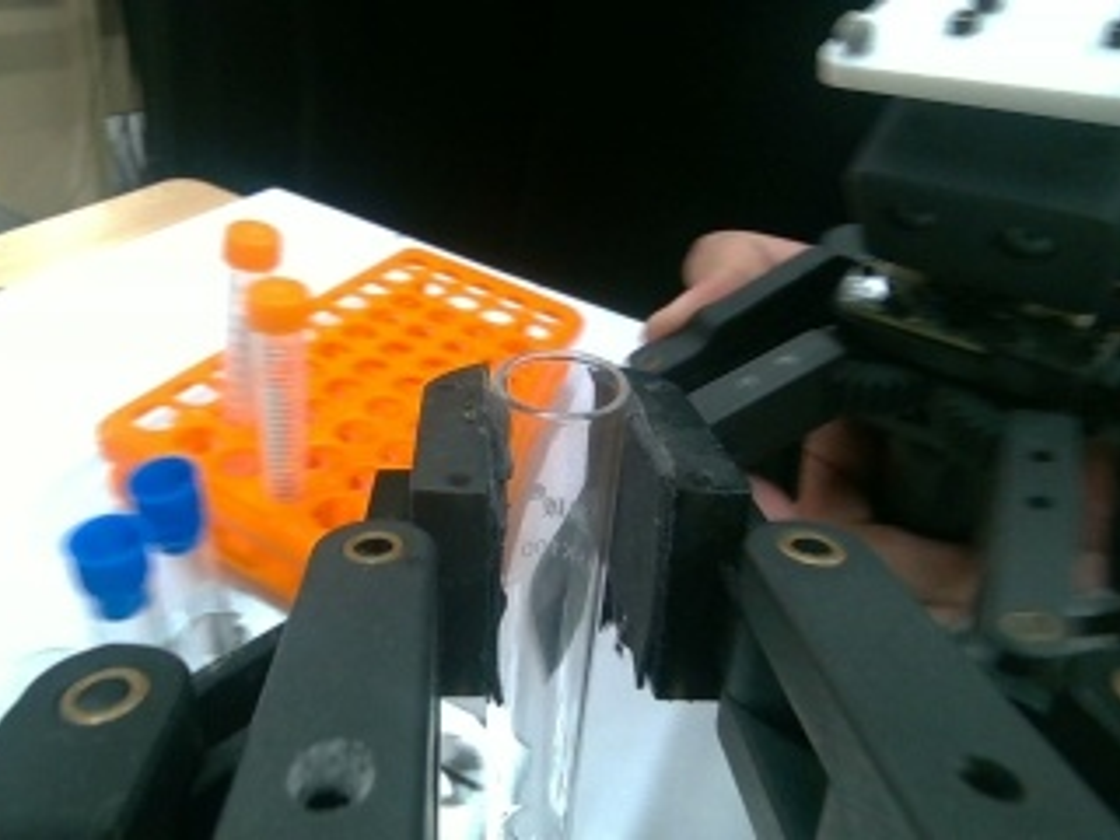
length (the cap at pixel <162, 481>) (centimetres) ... 2.2
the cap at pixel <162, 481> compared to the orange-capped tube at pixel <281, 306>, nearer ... cap
